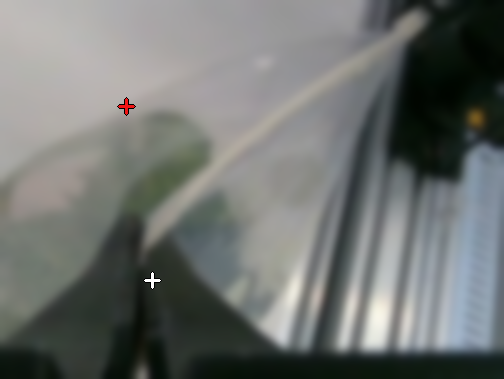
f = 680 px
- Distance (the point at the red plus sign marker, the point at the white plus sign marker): 391 millimetres
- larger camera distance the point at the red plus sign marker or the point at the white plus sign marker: the point at the red plus sign marker
